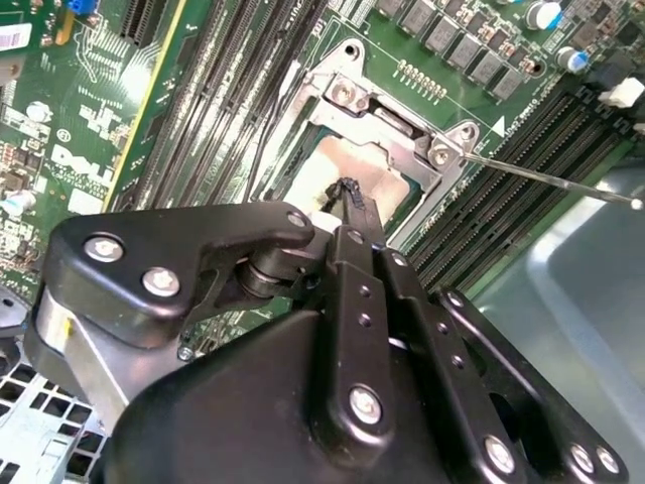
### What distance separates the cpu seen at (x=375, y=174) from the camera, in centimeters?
approx. 16.3 cm

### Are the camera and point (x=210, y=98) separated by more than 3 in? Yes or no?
yes

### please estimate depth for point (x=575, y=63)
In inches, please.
approx. 5.5 in

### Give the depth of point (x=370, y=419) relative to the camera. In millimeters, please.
approx. 63 mm

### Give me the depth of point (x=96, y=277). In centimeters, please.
approx. 6.8 cm

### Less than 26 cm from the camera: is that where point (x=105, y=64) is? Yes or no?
yes

